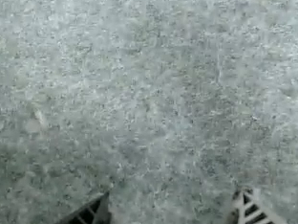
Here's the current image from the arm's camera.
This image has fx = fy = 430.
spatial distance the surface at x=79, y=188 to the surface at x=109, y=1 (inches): 4.1
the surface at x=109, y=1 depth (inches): 9.3
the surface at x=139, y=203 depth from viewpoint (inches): 7.2
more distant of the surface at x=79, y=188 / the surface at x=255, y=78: surface at x=255, y=78
